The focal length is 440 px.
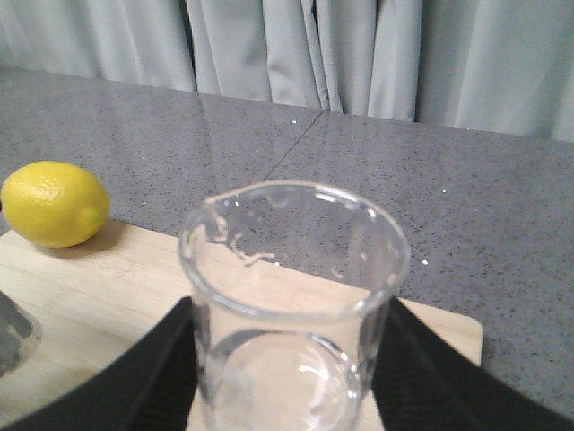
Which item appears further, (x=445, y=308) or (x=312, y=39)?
(x=312, y=39)

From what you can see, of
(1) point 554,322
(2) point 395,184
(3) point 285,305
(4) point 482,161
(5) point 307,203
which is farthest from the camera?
(4) point 482,161

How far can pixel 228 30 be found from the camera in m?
0.580

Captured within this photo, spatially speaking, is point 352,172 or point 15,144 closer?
point 352,172

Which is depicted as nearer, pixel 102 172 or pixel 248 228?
pixel 248 228

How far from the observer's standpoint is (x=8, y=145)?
1.778 feet

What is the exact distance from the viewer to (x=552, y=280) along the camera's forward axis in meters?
0.328

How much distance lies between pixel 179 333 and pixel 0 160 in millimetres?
530

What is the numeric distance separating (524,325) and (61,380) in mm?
292

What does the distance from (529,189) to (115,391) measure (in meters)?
0.440

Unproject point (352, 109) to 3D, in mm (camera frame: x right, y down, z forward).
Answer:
(82, -129, 587)

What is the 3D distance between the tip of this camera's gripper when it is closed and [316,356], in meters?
0.012

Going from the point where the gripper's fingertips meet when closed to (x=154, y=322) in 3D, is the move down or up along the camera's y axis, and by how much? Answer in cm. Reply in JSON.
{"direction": "down", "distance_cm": 4.4}

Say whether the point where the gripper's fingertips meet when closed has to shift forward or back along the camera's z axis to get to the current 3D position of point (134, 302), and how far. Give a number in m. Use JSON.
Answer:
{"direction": "forward", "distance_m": 0.185}

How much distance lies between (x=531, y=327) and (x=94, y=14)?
0.699 metres

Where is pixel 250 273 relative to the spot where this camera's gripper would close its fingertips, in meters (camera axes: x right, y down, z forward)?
(-0.012, -0.012, 0.011)

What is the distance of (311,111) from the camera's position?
591 mm

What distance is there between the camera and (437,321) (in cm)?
27.9

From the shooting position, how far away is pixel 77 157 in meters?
0.510

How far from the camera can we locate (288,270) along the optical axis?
0.130 meters

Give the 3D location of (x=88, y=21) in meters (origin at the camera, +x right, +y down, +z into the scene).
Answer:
(-0.315, -0.287, 0.691)

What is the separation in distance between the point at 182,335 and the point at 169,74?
64.2cm

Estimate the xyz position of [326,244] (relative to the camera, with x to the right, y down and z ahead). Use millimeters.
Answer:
(10, 11, 121)

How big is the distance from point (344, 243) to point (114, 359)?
0.210m

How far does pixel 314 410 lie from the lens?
114 mm

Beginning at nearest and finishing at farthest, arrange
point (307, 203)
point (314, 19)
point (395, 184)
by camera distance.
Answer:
point (307, 203)
point (395, 184)
point (314, 19)

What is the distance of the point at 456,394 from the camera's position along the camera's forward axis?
70 millimetres
